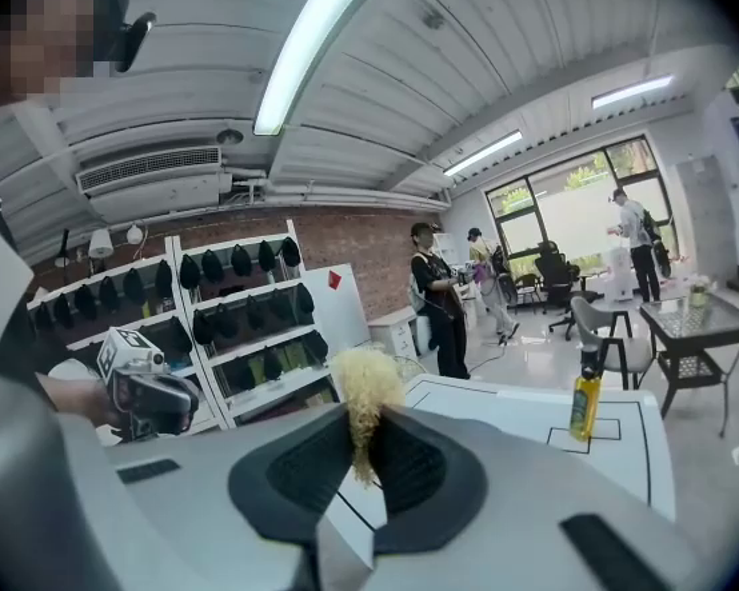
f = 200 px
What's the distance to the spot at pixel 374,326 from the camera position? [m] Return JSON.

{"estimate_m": 2.57}

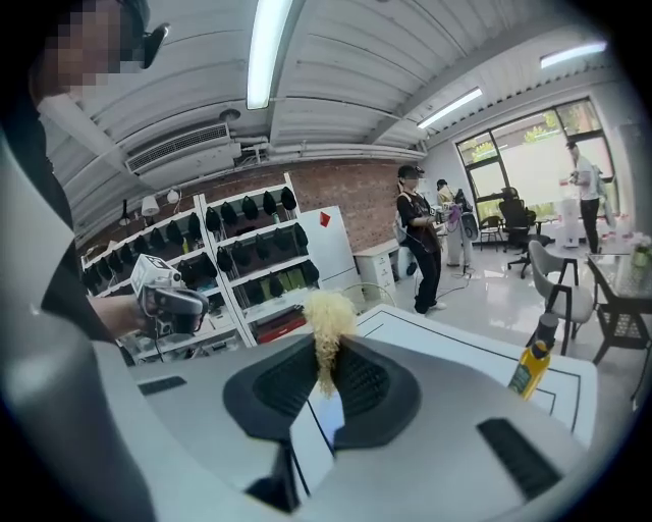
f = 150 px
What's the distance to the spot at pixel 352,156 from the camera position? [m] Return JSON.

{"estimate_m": 2.44}

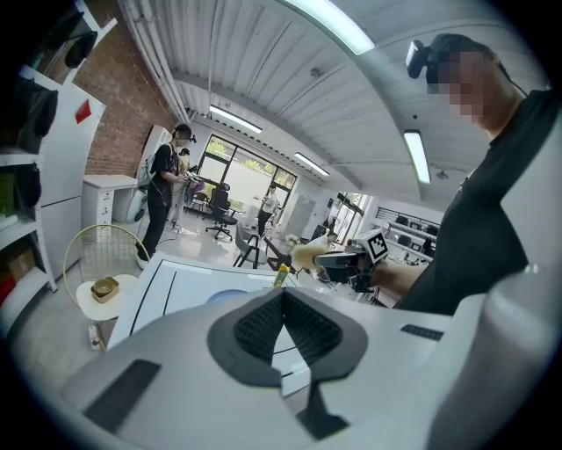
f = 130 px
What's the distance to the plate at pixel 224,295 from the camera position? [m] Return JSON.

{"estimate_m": 0.44}

